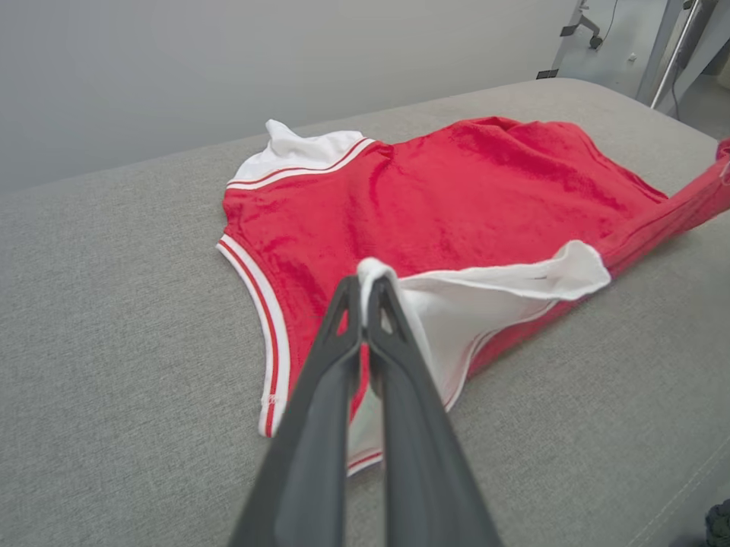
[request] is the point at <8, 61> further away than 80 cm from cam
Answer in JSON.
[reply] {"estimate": false}
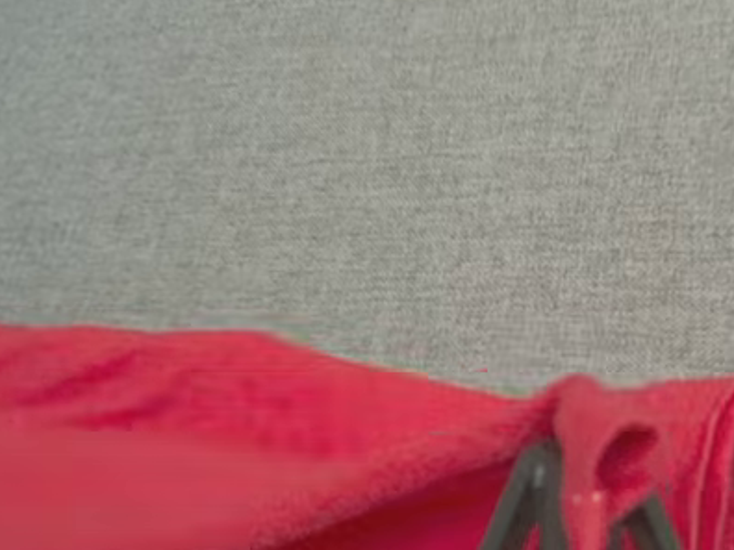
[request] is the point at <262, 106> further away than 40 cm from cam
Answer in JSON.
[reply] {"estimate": false}
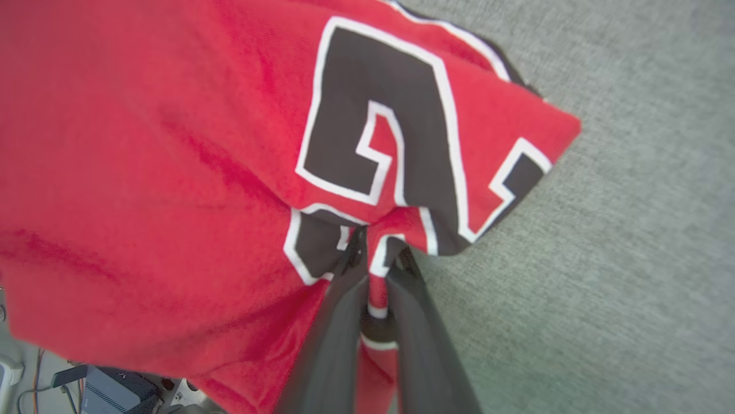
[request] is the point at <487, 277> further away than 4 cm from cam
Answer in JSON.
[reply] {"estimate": true}
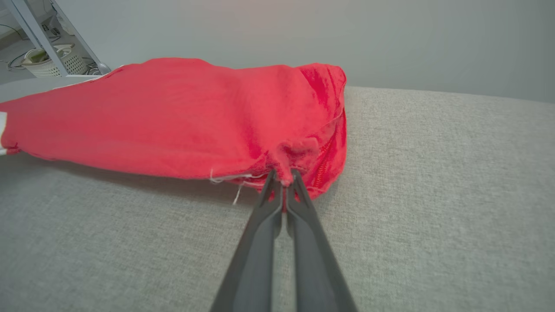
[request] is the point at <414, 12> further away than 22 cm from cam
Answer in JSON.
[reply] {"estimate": true}
